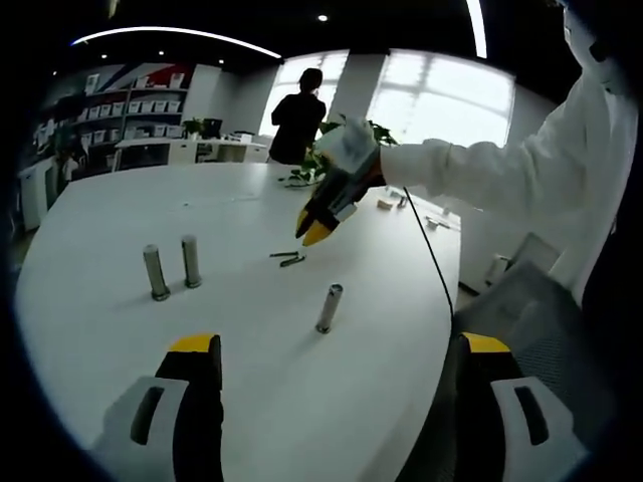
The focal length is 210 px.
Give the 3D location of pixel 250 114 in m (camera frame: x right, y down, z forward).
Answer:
(-1.852, -2.887, 3.770)

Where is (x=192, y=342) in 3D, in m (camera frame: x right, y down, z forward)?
(-0.070, 0.047, 0.079)

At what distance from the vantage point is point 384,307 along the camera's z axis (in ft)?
0.990

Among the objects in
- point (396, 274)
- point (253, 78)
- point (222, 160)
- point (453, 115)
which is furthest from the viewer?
point (253, 78)

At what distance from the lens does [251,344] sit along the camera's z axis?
18.6 centimetres

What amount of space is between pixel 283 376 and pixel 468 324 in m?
0.288

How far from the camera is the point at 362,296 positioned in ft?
1.024

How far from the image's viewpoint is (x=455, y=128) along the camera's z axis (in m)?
1.868

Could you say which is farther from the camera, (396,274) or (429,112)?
(429,112)

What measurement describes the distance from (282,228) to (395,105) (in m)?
2.612

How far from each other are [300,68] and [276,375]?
14.422ft

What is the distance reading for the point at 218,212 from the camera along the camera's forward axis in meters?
0.430

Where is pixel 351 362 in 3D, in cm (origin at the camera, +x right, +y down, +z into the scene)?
(1.7, 12.3, 20.3)

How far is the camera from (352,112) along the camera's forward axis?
8.200ft

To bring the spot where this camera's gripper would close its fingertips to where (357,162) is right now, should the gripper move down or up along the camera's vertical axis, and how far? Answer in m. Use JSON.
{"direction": "up", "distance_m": 0.168}

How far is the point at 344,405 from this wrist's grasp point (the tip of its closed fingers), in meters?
0.094

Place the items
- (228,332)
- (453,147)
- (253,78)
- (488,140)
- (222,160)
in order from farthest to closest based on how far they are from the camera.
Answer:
(253,78), (222,160), (488,140), (453,147), (228,332)

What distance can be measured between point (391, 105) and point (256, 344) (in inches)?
113.45

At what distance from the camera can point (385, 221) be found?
0.728 metres

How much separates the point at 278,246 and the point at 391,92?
9.172 feet

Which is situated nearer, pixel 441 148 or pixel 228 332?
pixel 228 332

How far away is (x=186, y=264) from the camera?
20.7cm

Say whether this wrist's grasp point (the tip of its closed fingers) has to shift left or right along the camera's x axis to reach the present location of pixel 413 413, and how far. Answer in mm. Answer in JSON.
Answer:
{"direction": "right", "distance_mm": 75}

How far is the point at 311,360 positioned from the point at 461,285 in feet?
8.248

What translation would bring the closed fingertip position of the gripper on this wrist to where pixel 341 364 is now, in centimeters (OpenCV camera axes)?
(0.3, 6.4, 8.2)

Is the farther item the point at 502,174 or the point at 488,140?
the point at 488,140

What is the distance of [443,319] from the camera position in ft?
1.010
